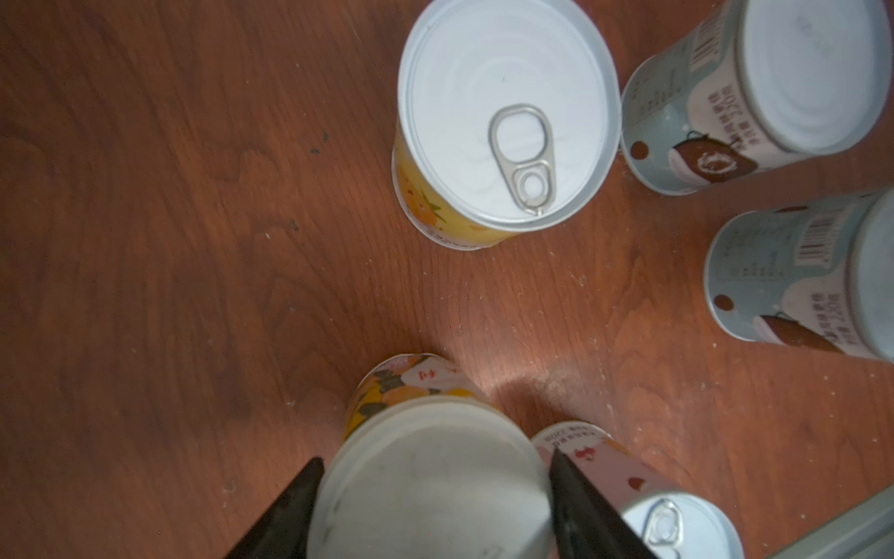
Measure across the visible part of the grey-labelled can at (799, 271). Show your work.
Actual size ≈ 6.6 cm
Opposite edges: (799, 205), (799, 345)
Size in pixels = 345 − 205 = 140 px
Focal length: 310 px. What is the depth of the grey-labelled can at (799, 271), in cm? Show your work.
Depth = focal length × actual size ÷ size in pixels = 310 × 6.6 ÷ 140 = 14.6 cm
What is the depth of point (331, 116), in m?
0.15
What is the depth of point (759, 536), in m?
0.20
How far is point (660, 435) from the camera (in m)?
0.19
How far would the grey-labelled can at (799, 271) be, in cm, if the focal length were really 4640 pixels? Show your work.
Depth = focal length × actual size ÷ size in pixels = 4640 × 6.6 ÷ 140 = 218.7 cm
